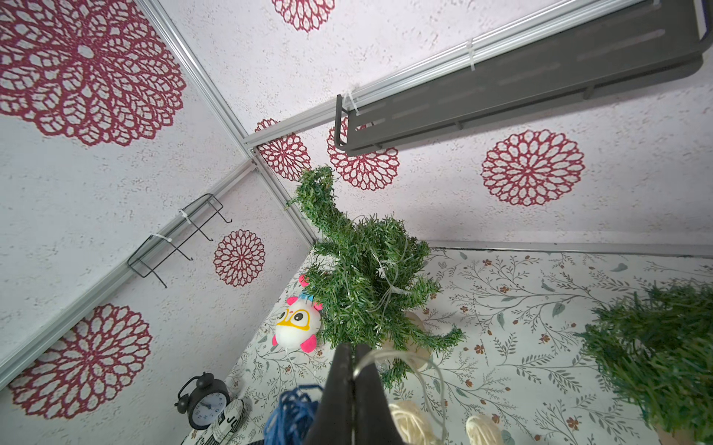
distance from camera to the point at (x=478, y=134): 50.5 cm
distance from camera to the point at (x=491, y=203): 59.0 cm
distance from camera to the point at (x=58, y=241): 50.5 cm
distance from camera to the point at (x=97, y=316): 54.9 cm
distance from camera to the point at (x=324, y=22): 48.7 cm
distance from camera to the point at (x=95, y=175): 54.9 cm
the point at (x=97, y=316) to the point at (x=58, y=241) straight line: 16.9 cm
